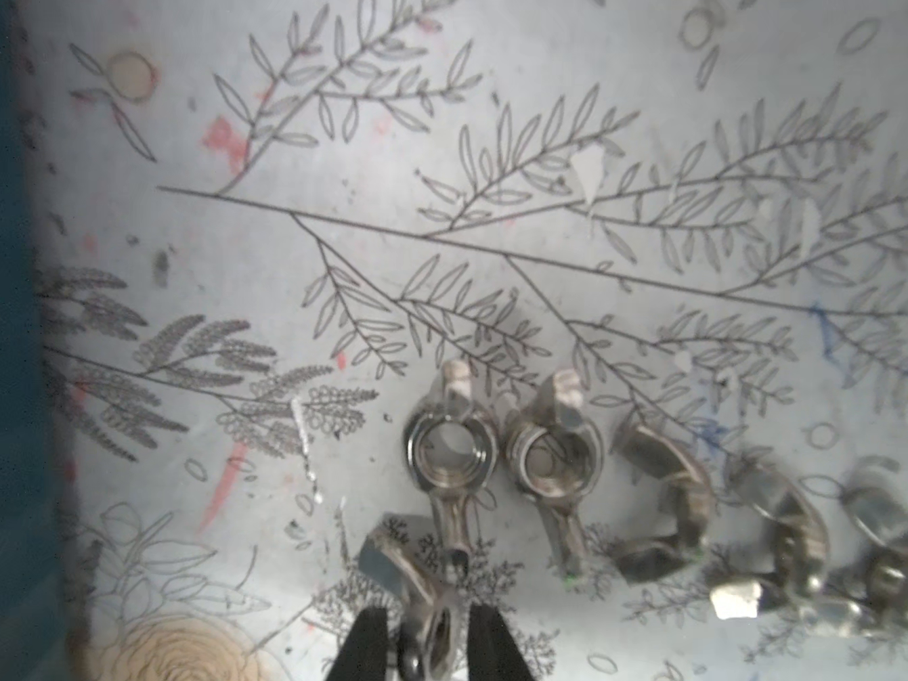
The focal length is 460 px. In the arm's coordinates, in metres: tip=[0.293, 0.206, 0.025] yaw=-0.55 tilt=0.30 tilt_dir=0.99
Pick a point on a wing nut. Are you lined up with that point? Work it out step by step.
Wing nut: at (426, 641)
Where the gripper would land: (428, 633)
Offset right in the picture ≈ 0.000 m
Offset up in the picture ≈ 0.000 m
Picture right, in the arm's axes = (cos(yaw), sin(yaw)) = (cos(-0.55), sin(-0.55)) = (0.853, -0.523)
Picture up, in the arm's axes = (-sin(yaw), cos(yaw)) = (0.523, 0.853)
Move = offset right · picture right + offset up · picture up = 0.000 · (0.853, -0.523) + 0.000 · (0.523, 0.853) = (0.000, 0.000) m
New position = tip + move = (0.293, 0.206) + (0.000, 0.000) = (0.293, 0.206) m
Distance to move = √(0.000² + 0.000²) = 0.000 m
Lined up (within 0.02 m)? 0.000 < 0.02, so yes
